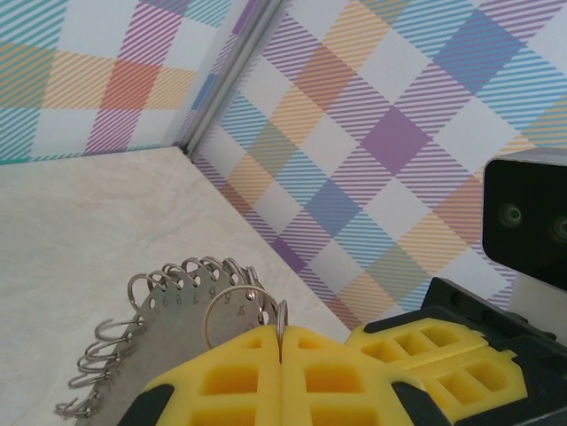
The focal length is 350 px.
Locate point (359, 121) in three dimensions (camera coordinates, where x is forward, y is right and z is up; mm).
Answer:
(635, 148, 170)

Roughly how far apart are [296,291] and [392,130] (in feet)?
1.108

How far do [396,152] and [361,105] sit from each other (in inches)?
4.18

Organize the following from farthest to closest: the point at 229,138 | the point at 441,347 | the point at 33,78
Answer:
the point at 229,138
the point at 33,78
the point at 441,347

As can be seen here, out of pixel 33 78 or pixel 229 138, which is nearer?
pixel 33 78

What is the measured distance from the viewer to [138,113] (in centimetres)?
62.0

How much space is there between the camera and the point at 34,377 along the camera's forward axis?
327mm

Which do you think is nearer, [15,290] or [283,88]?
[15,290]

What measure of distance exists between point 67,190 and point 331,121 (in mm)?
459

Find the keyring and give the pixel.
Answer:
[208, 318]

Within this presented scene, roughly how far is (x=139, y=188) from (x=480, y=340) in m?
0.576

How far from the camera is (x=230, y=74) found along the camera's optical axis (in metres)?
0.701

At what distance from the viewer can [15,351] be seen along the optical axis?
0.333 m

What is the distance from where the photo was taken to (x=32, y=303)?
371mm

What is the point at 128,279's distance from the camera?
1.511 feet

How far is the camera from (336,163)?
2.209 feet

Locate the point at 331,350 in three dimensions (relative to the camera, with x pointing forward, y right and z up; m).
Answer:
(0.076, 0.012, -0.030)

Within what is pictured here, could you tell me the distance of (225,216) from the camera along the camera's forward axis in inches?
26.80
